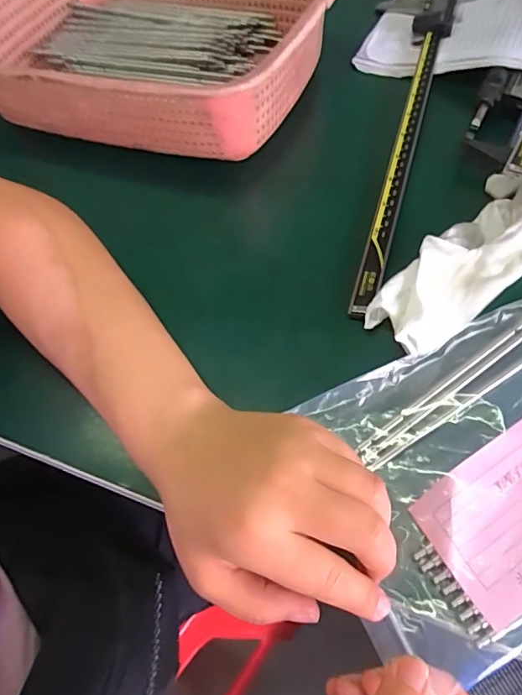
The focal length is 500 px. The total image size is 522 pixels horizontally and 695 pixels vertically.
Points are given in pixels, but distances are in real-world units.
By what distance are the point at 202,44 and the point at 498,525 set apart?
1.406 feet

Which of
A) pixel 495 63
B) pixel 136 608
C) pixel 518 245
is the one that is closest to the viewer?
pixel 518 245

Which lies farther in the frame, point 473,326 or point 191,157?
point 191,157

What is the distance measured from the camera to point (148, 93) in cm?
33.5

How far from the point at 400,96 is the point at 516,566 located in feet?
1.263

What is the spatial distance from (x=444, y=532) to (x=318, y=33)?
375 mm

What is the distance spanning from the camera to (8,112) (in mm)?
429

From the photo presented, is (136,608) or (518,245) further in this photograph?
(136,608)

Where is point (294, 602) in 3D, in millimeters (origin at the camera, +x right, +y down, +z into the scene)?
(16, 113, 219)

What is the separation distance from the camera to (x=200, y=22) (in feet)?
1.492

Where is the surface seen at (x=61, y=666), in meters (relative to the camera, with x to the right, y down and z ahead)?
(-0.118, 0.195, 0.320)

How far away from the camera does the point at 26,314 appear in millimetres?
297

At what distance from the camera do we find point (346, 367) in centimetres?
29.9

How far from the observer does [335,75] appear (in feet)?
1.474

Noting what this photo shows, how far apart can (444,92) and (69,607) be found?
1.571 feet

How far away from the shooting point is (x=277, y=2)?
44.0 centimetres

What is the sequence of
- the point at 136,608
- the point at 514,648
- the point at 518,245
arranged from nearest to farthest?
the point at 514,648
the point at 518,245
the point at 136,608

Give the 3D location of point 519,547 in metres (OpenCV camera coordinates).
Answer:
(0.123, 0.094, 0.221)

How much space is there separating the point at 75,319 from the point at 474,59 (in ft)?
1.237

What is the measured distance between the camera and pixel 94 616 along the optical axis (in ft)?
1.101

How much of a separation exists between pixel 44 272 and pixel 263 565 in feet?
0.646

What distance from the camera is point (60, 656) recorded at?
32.3cm

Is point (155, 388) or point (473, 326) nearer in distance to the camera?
point (155, 388)
